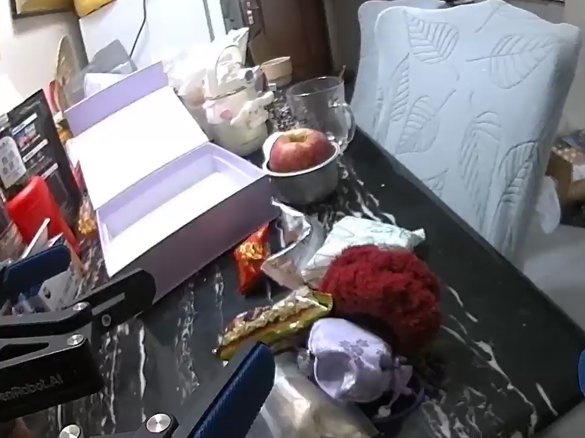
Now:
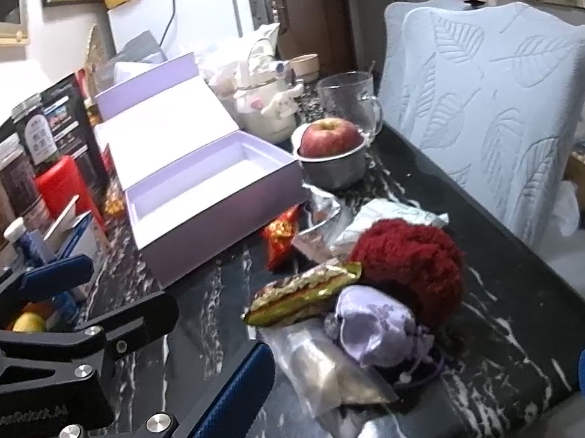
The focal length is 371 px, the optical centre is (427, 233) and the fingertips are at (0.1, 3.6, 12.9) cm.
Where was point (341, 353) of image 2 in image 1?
[316, 390]
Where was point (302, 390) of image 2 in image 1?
[278, 431]
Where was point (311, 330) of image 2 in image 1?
[284, 366]
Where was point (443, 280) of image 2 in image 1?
[418, 313]
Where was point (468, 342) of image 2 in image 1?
[449, 369]
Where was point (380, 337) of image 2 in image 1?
[355, 376]
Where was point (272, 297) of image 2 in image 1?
[242, 331]
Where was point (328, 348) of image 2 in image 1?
[303, 385]
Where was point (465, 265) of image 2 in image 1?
[442, 287]
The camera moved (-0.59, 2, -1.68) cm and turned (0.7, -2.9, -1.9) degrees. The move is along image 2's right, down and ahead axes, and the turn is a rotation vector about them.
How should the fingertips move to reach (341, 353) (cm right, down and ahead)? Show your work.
Same point in image 1: (316, 390)
Lens distortion: too large to triangulate
Estimated depth ≈ 23.2 cm
Right of the camera ≈ -5.7 cm
Down from the camera ≈ 7.9 cm
Offset = (right, down, depth) − fingertips = (-5.7, 7.9, 23.2) − (0.1, 3.6, 12.9) = (-5.8, 4.3, 10.3) cm
Is that point where the fingertips would close? no
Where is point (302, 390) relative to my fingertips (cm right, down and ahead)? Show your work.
Same point in image 1: (278, 431)
Lens distortion: too large to triangulate
Estimated depth ≈ 21.3 cm
Right of the camera ≈ -8.0 cm
Down from the camera ≈ 10.0 cm
Offset = (right, down, depth) − fingertips = (-8.0, 10.0, 21.3) − (0.1, 3.6, 12.9) = (-8.1, 6.4, 8.4) cm
Is that point where the fingertips would close? no
